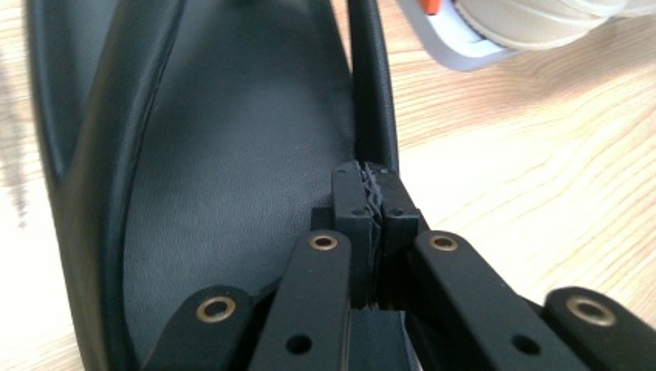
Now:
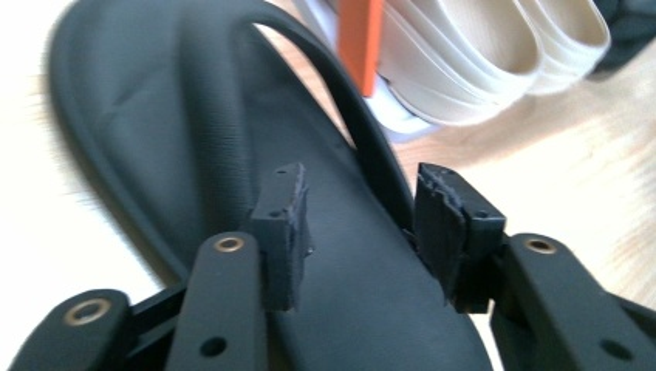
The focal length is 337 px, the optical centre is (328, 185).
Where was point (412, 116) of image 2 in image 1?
[480, 38]
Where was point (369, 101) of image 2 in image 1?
[431, 19]
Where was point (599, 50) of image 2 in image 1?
out of view
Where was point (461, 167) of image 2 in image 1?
[533, 104]
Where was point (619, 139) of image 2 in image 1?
out of view
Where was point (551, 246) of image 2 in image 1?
on the gripper
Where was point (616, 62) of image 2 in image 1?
out of view
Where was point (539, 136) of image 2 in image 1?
[621, 70]
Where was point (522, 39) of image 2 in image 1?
out of view
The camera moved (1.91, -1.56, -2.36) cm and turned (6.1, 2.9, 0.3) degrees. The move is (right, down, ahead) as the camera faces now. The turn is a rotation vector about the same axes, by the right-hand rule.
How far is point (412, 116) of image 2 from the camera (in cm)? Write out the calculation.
Match in image 1: (480, 38)
Lens distortion: small
Corrected for the turn = (480, 38) rotated by (-6.1, -2.9, -0.3) degrees = (454, 81)
Disparity in x = 454 - 412 = 42 px
Pixels from centre = 454 - 328 = 126 px
Depth = (focal length × move right - pixels from centre × move ahead) / disparity = (337 × 1.91 - 126 × (-2.36)) / 42 = (643.67 - (-297.36)) / 42 = 941.03 / 42 = 22.4 cm
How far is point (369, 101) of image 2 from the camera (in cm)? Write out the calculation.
Match in image 1: (431, 19)
Lens distortion: small
Corrected for the turn = (431, 19) rotated by (-6.1, -2.9, -0.3) degrees = (408, 63)
Disparity in x = 408 - 369 = 39 px
Pixels from centre = 408 - 328 = 80 px
Depth = (focal length × move right - pixels from centre × move ahead) / disparity = (337 × 1.91 - 80 × (-2.36)) / 39 = (643.67 - (-188.8)) / 39 = 832.47 / 39 = 21.3 cm
